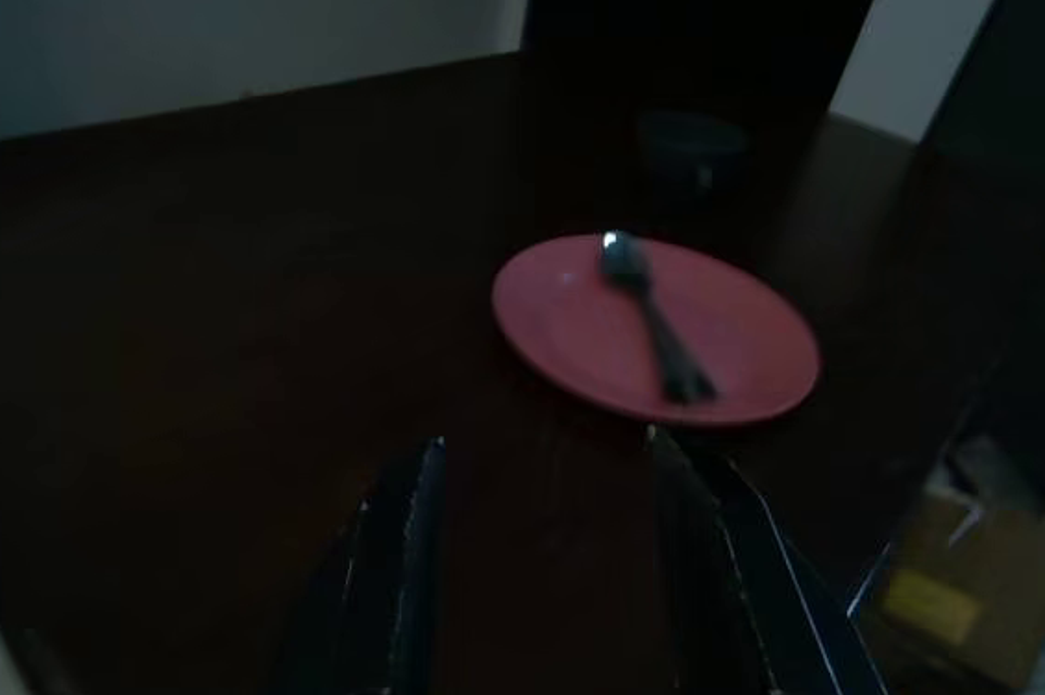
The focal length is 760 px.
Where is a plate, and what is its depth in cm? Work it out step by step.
Position in the image: (568, 320)
Edges: (495, 287), (816, 375)
Apparent size = sqrt((816 - 495)^2 + (375 - 287)^2) = 333 px
Real size: about 20.9 cm
Depth = focal length * real size / apparent size = 760 * 20.9 / 333 = 47.7 cm
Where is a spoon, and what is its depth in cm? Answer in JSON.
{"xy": [687, 385], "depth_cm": 45.6}
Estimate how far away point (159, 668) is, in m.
0.289
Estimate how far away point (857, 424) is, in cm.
46.1
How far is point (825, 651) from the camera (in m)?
0.069
